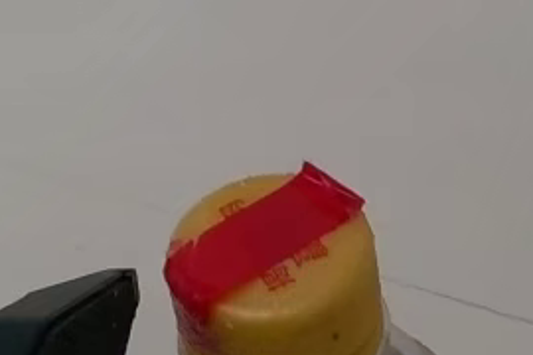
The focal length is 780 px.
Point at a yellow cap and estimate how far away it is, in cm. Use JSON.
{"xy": [295, 336], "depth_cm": 9.1}
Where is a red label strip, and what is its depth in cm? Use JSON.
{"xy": [312, 204], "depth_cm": 10.0}
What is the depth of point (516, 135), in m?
0.370
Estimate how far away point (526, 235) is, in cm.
32.7
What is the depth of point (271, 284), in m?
0.092
